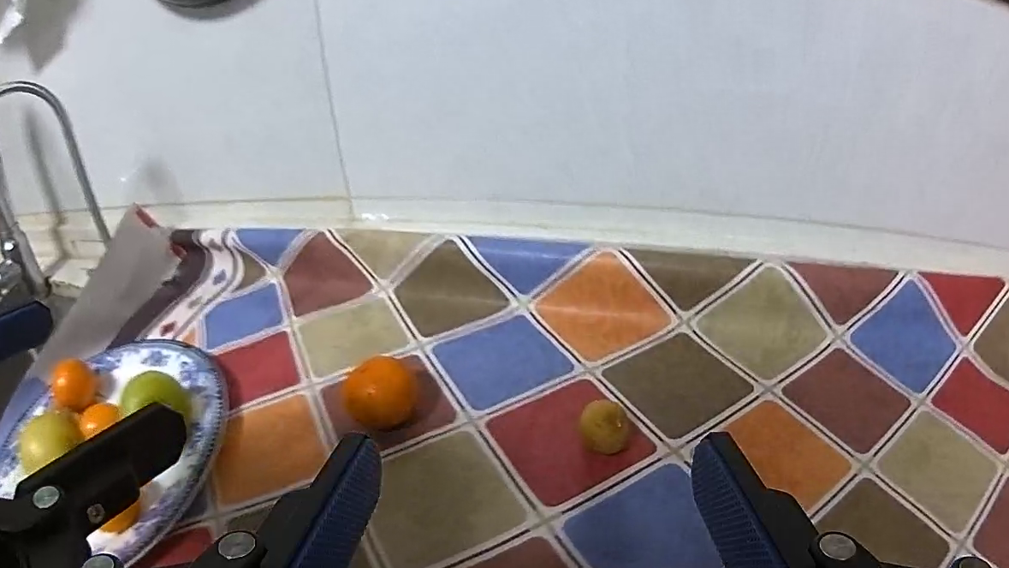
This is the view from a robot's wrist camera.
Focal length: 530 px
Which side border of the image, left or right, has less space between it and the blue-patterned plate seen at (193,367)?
left
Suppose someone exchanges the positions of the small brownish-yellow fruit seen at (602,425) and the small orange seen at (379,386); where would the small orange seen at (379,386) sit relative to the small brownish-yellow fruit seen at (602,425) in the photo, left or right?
right
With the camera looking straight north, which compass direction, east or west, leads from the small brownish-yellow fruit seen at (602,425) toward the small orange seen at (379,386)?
west
